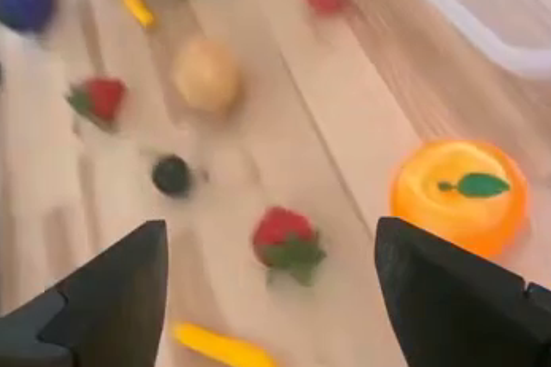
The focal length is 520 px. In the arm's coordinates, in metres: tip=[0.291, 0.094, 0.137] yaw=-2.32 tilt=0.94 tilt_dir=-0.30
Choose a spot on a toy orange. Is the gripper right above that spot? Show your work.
Toy orange: pixel (461, 191)
Where the gripper would land: (425, 326)
Gap right in the picture: about 0.030 m
Gap up in the picture: about 0.043 m
Picture right, in the arm's axes = (cos(yaw), sin(yaw)) = (cos(-2.32), sin(-2.32)) = (-0.681, -0.732)
Picture up, in the arm's axes = (-sin(yaw), cos(yaw)) = (0.732, -0.681)
Move = gap right * picture right + gap up * picture up = 0.030 * (-0.681, -0.732) + 0.043 * (0.732, -0.681) = (0.011, -0.051) m
New position = tip + move = (0.291, 0.094) + (0.011, -0.051) = (0.302, 0.043) m
Length of the move = sqrt(0.011^2 + (-0.051)^2) = 0.052 m
Lined up (within 0.02 m)? 0.052 >= 0.02, so no
